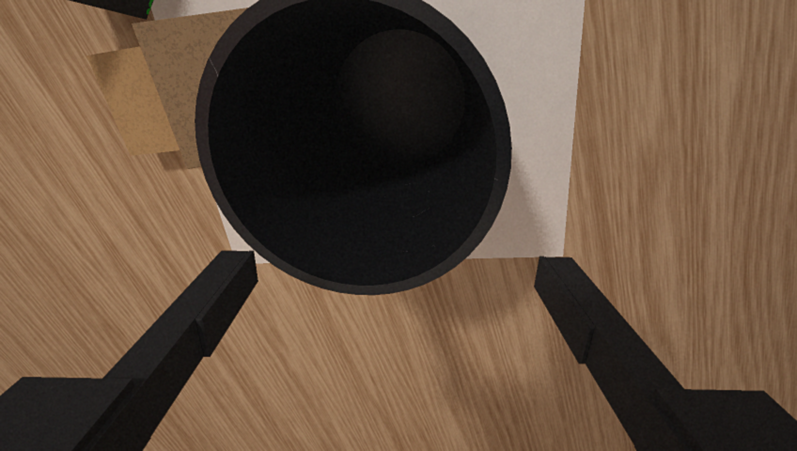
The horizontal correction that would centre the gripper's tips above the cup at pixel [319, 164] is 2.9 centimetres.
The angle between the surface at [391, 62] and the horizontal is 0 degrees.
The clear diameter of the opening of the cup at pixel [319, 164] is 9.0 centimetres.
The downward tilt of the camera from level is 63 degrees.
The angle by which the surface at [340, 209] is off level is 88 degrees.
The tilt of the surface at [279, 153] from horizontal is 89 degrees.
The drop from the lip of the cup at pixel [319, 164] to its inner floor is 11.9 centimetres.
